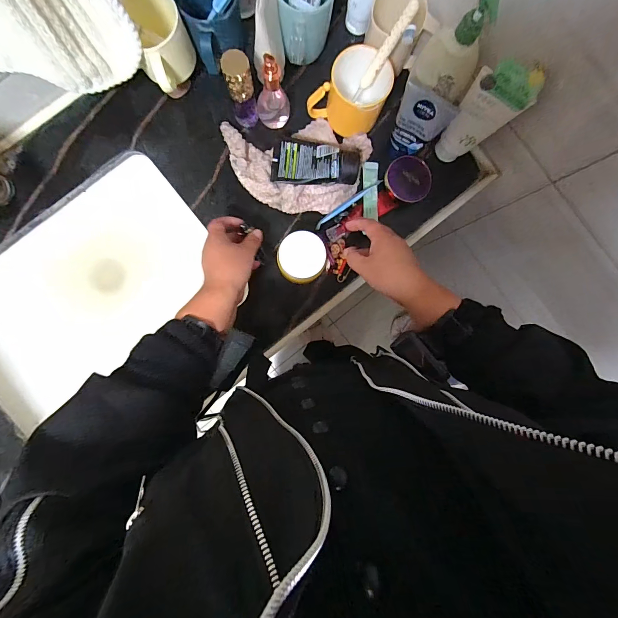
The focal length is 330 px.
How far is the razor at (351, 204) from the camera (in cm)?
52.4
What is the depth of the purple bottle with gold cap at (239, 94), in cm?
47.4
